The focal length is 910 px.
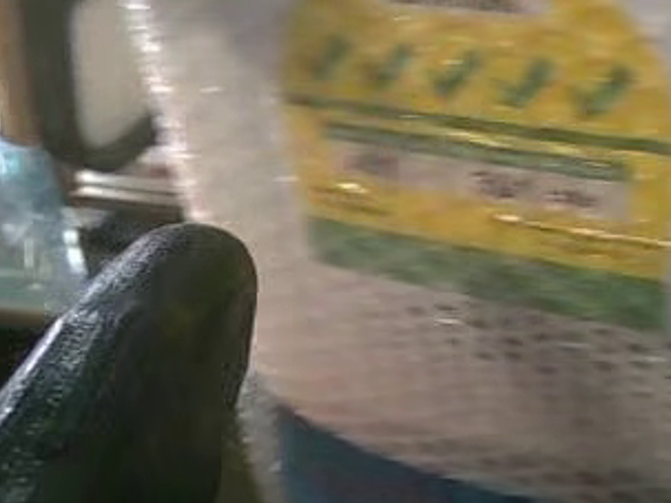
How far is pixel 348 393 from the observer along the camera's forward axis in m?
0.23

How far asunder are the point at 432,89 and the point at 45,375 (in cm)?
10.6

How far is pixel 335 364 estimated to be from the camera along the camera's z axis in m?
0.23

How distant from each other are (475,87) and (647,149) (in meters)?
0.03

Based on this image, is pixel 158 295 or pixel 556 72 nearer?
pixel 158 295

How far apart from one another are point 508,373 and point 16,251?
0.37 metres

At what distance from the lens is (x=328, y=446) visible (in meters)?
0.26

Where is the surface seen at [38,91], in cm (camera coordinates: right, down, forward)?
(-11.4, -6.3, 37.5)

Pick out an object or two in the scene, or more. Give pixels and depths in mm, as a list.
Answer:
- yellow sticker [483, 118]: 161 mm

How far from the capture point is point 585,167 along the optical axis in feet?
0.51

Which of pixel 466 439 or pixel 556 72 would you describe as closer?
pixel 556 72

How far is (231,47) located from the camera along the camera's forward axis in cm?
18.0

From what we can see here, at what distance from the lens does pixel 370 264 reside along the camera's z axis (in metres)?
0.20

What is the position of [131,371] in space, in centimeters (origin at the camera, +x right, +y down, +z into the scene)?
(-1.5, 0.9, 7.3)

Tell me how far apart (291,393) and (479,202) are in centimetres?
9.5

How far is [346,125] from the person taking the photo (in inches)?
7.03

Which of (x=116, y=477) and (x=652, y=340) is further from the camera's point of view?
(x=652, y=340)

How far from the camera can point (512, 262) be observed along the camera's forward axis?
0.591 ft
